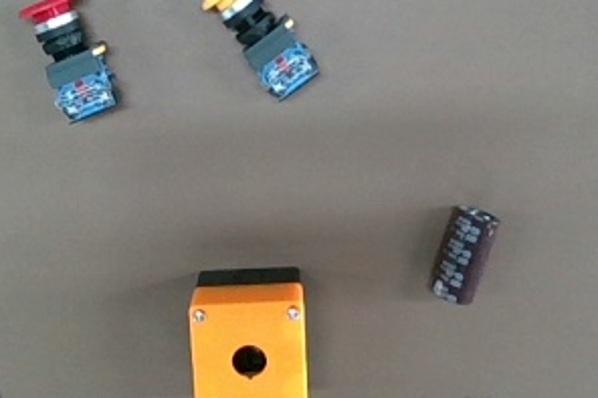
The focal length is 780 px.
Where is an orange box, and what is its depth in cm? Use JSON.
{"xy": [243, 312], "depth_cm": 49.0}
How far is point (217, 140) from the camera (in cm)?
52.9
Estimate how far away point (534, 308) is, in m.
0.558
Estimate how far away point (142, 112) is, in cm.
52.4
